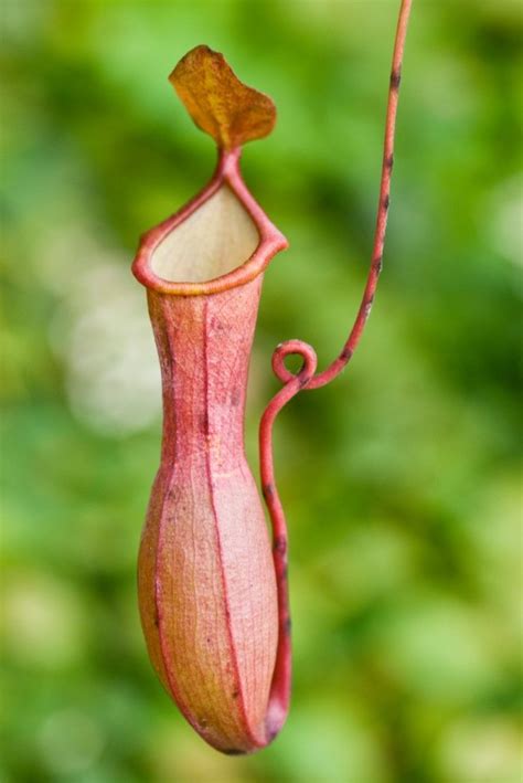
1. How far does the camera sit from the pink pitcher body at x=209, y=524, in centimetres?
37.2 centimetres
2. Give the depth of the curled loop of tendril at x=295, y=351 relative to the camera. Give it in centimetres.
38.3 centimetres
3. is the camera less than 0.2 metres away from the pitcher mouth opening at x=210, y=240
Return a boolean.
false
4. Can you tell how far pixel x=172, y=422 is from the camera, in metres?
0.384 metres
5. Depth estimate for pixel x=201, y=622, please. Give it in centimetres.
37.1 centimetres
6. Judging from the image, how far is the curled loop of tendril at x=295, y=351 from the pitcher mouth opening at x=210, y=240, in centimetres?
4.3 centimetres
